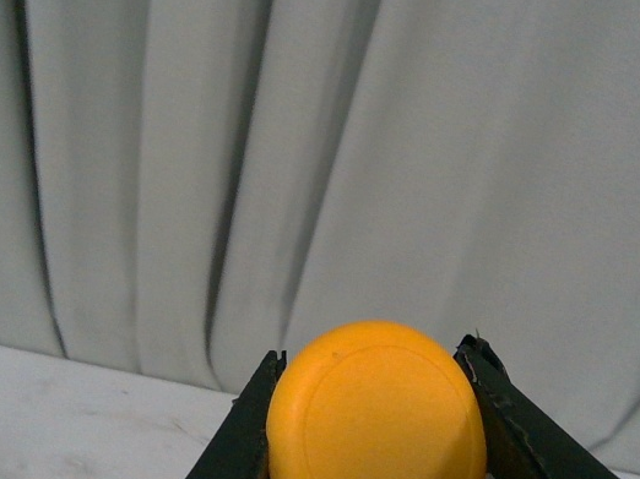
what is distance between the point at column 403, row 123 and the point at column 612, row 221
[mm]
~179mm
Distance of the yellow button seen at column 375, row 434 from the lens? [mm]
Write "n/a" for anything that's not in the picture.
~74mm
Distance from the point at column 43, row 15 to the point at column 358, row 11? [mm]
~223mm
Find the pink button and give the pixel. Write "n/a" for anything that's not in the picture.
n/a
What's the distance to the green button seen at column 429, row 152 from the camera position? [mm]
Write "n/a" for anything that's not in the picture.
n/a
